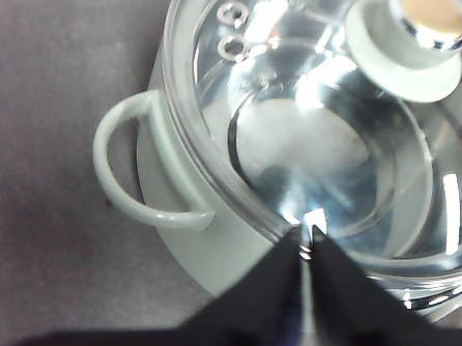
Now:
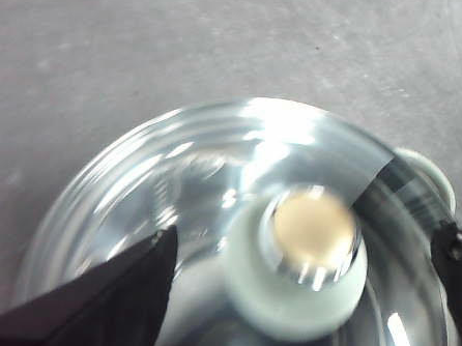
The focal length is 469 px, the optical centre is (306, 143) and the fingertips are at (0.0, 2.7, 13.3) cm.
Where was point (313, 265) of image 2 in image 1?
[428, 34]
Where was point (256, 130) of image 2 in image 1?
out of view
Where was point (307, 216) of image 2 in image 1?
[427, 1]
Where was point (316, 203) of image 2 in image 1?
out of view
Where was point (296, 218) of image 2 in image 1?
out of view
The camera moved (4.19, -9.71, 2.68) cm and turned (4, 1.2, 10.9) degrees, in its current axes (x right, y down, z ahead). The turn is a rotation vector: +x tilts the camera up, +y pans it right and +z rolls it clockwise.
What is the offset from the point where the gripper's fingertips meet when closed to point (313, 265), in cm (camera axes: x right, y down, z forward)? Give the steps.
Same point in image 1: (428, 34)
Lens distortion: small
Corrected for the turn = (428, 34) rotated by (-4, -1.2, -10.9) degrees = (397, 49)
Shift in y = 49 - 265 = -216 px
Pixels from centre = 49 - 143 = -94 px
Depth = (focal length × move down - pixels from centre × move ahead) / shift = (469 × (-9.71) - (-94) × 2.68) / (-216) = (-4553.99 - (-251.92)) / (-216) = -4302.07 / (-216) = 19.9 cm
Right of the camera = (x - centre x) × depth / focal length = (313 - 306) × 19.9 / 469 = 0.3 cm
Down from the camera = (y - centre y) × depth / focal length = (265 - 143) × 19.9 / 469 = 5.2 cm
From the fingertips = (right, down, depth) - fingertips = (0.3, 5.2, 19.9) - (0.0, 2.7, 13.3) = (0.3, 2.5, 6.6) cm
Between the fingers? no
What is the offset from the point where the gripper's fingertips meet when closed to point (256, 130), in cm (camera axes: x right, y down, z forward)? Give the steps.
Same point in image 1: out of view, so can't triangulate
Depth by eye ≈ 31.7 cm
Right of the camera = (x - centre x) × depth / focal length = (256 - 306) × 31.7 / 469 = -3.4 cm
Down from the camera = (y - centre y) × depth / focal length = (130 - 143) × 31.7 / 469 = -0.9 cm
From the fingertips = (right, down, depth) - fingertips = (-3.4, -0.9, 31.7) - (0.0, 2.7, 13.3) = (-3.4, -3.6, 18.4) cm
Between the fingers? no
